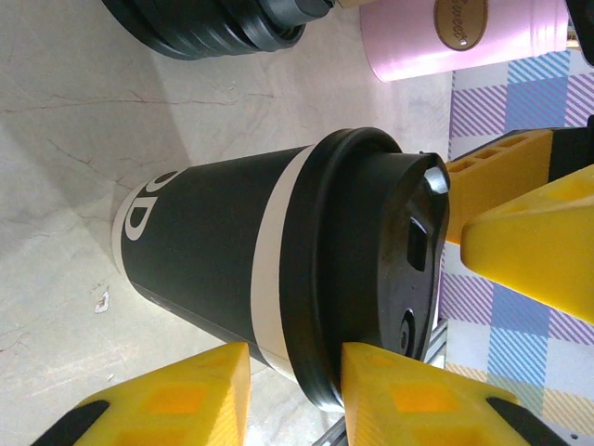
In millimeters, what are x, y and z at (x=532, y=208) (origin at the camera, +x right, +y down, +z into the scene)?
(64, -4, 96)

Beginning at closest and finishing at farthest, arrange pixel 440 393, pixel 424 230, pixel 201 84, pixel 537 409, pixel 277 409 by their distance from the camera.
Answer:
pixel 440 393, pixel 424 230, pixel 201 84, pixel 277 409, pixel 537 409

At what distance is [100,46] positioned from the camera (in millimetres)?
150

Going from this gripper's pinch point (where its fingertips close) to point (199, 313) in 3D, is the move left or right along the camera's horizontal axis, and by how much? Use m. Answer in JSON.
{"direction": "left", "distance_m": 0.031}

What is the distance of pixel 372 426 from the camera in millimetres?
61

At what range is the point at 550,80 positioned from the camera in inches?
23.96

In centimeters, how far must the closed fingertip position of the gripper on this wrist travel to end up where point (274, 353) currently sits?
0.6

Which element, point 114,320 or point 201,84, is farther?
point 201,84

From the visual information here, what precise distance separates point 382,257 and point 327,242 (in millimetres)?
14

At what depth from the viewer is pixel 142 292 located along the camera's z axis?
156 mm

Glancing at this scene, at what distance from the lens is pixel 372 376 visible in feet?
0.232

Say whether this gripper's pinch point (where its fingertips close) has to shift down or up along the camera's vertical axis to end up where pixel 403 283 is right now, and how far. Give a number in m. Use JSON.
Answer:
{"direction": "up", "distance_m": 0.018}

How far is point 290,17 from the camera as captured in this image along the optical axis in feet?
0.478

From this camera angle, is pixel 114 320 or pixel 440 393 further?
pixel 114 320

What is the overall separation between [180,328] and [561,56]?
0.732m

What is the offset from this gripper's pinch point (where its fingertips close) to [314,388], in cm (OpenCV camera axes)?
(0.5, 0.6, -0.2)

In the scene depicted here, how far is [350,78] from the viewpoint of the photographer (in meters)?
0.326

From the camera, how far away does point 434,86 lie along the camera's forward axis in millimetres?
543

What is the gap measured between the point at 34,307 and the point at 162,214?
6.1cm

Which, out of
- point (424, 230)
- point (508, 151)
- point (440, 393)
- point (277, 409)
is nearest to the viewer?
point (440, 393)

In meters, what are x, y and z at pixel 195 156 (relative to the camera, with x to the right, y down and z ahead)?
(-0.051, -0.036, 0.194)

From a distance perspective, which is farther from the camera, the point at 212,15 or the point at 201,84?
the point at 201,84

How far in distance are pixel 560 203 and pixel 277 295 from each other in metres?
0.077

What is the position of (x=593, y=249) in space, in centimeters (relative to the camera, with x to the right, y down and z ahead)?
(7.1, 0.6, 8.5)

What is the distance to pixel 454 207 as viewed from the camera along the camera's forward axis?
5.78 inches

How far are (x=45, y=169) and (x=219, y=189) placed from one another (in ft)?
0.238

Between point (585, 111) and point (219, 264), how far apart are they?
0.716 meters
